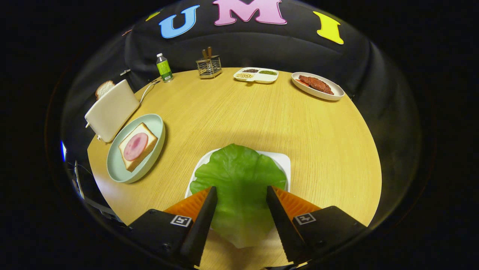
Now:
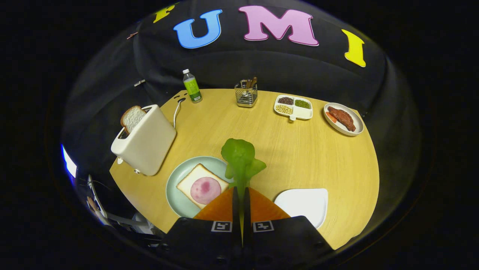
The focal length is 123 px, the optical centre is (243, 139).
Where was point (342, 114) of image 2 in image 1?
[315, 81]
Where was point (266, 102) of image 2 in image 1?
[229, 73]
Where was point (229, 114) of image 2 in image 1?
[191, 85]
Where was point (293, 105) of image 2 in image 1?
[256, 72]
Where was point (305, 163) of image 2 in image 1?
[255, 120]
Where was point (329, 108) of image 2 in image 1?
[300, 76]
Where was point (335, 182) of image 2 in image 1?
[305, 146]
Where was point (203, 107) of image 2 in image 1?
[171, 84]
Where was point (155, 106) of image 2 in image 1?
[125, 80]
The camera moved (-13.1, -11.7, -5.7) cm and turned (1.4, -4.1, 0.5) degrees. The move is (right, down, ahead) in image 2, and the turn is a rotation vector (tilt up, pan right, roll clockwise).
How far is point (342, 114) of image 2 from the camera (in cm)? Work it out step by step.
Same point in image 1: (315, 81)
Lens distortion: too large to triangulate
Estimated depth ≈ 37.4 cm
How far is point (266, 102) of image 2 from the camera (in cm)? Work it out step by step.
Same point in image 1: (229, 73)
Lens distortion: too large to triangulate
Estimated depth ≈ 52.7 cm
